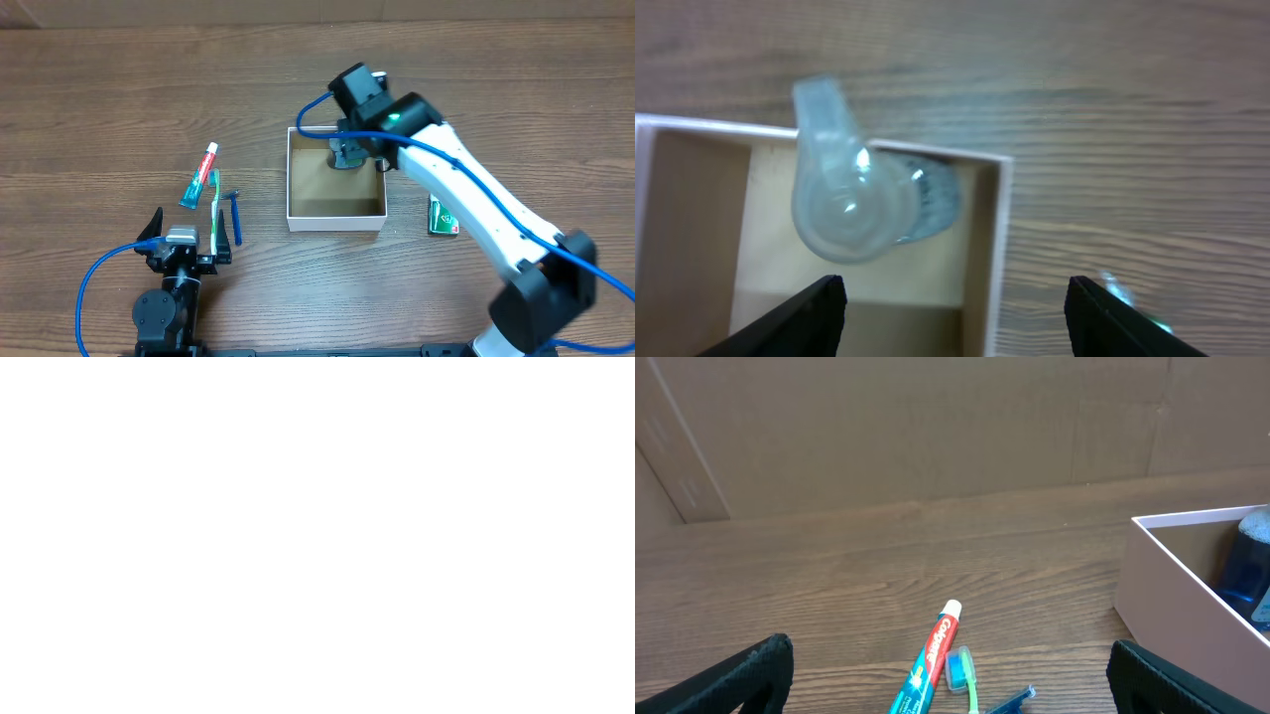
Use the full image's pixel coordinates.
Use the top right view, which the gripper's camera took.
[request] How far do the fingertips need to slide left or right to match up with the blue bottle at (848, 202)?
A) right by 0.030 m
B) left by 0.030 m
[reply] B
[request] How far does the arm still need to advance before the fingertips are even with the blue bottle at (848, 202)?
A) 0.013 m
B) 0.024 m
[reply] A
